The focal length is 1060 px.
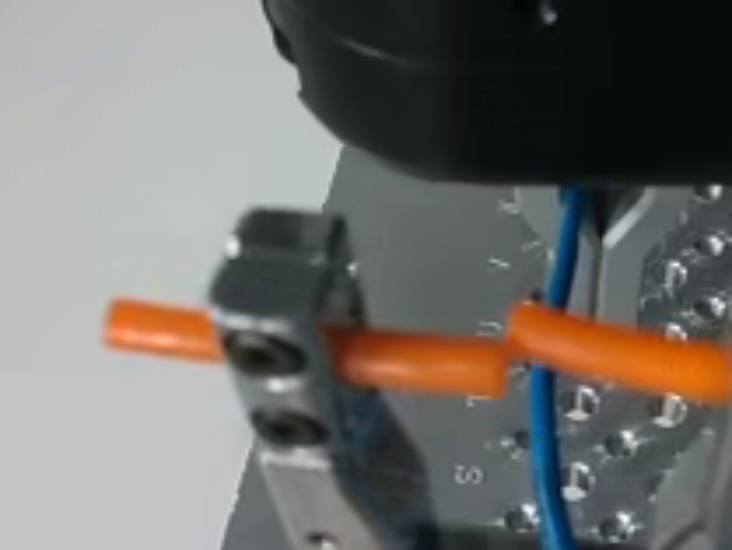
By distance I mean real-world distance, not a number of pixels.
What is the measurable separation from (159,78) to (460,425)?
17.0 centimetres

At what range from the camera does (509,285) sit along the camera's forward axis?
26.3 cm

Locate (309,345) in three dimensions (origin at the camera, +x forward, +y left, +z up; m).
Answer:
(0.052, 0.003, -0.003)

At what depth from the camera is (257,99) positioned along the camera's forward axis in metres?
0.338

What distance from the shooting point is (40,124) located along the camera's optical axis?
1.125 feet

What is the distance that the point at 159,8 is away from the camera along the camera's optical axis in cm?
37.6

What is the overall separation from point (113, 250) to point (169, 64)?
81 mm

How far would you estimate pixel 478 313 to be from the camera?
0.850 ft

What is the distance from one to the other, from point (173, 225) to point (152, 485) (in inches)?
3.21

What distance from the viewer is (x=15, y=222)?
0.316 m

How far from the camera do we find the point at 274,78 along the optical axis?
0.345 metres

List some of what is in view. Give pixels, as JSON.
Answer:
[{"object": "blue cable", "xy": [555, 495]}]

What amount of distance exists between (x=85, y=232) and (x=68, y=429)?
0.064m

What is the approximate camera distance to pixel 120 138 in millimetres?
333

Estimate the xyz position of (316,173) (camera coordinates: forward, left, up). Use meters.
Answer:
(0.313, 0.014, 0.029)
